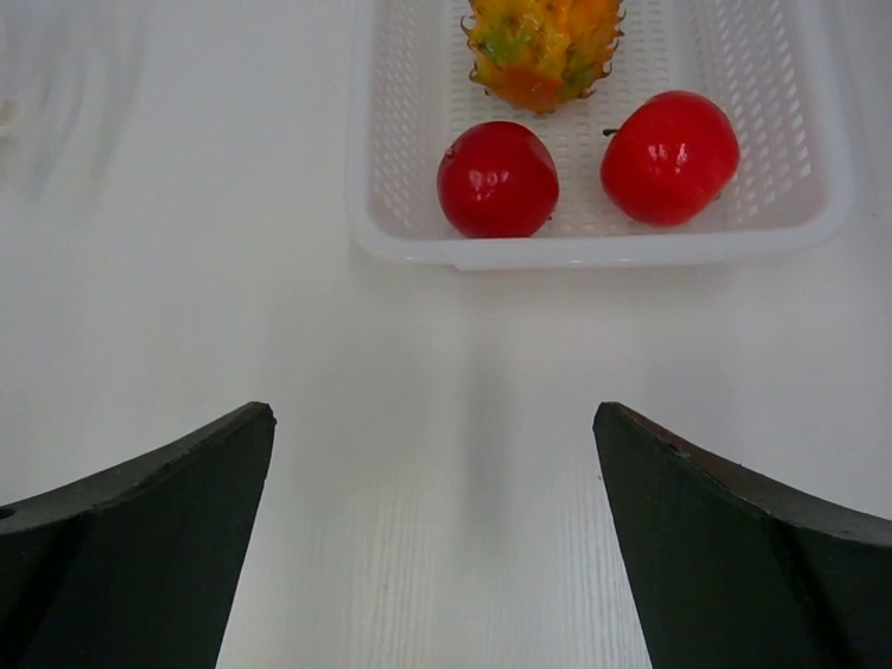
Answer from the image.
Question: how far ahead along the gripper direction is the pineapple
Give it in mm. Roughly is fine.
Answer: 272 mm

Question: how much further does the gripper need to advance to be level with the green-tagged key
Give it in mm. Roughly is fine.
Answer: not in view

